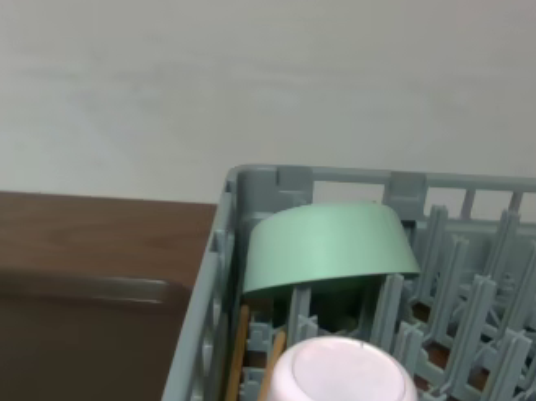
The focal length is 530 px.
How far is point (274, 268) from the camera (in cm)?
31.7
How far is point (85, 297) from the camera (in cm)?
44.3
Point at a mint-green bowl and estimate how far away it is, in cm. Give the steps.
Position in the image: (321, 243)
Edge pixels: (248, 254), (405, 234)
Span in the image = √((405 - 248)² + (254 - 234)²) = 158 px
Real span ≈ 9.8 cm
Distance from the camera = focal length · real span / span in the image = 530 · 9.8 / 158 = 32.9 cm
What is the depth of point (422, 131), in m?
0.559
